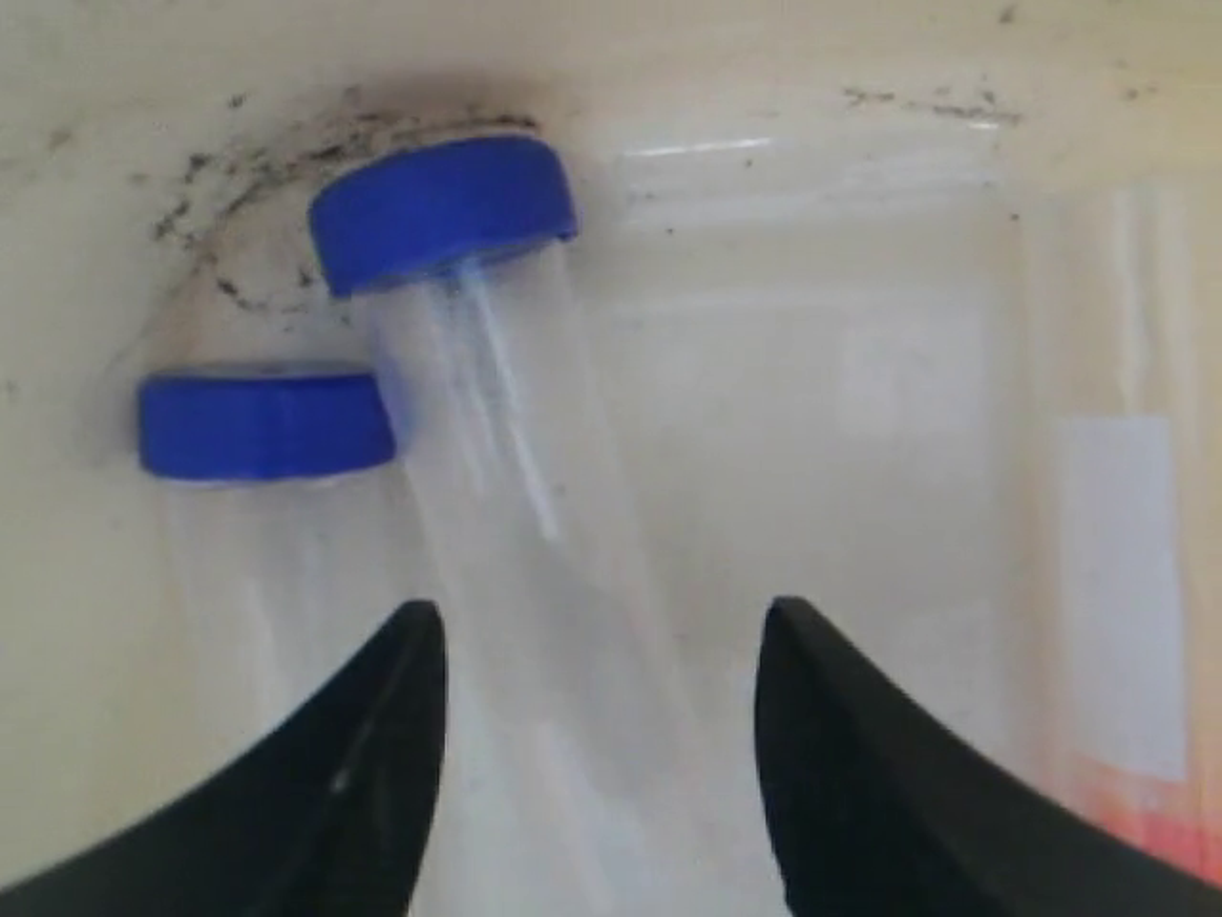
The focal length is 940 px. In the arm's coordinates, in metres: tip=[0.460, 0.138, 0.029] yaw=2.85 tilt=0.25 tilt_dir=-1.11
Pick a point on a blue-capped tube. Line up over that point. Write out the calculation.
Blue-capped tube: pixel (501, 459)
Going straight down, the gripper lands at: (637, 575)
Offset right in the picture ≈ -0.022 m
Offset up in the picture ≈ 0.018 m
Picture right, in the arm's axes = (cos(yaw), sin(yaw)) = (cos(2.85), sin(2.85)) = (-0.958, 0.287)
Picture up, in the arm's axes = (-sin(yaw), cos(yaw)) = (-0.287, -0.958)
Move = offset right × picture right + offset up × picture up = -0.022 × (-0.958, 0.287) + 0.018 × (-0.287, -0.958) = (0.016, -0.024) m
New position = tip + move = (0.460, 0.138) + (0.016, -0.024) = (0.476, 0.114) m
Distance to move = √(0.016² + (-0.024)²) = 0.029 m
Lined up before the move (within 0.02 m)? 0.029 ≥ 0.02, so no
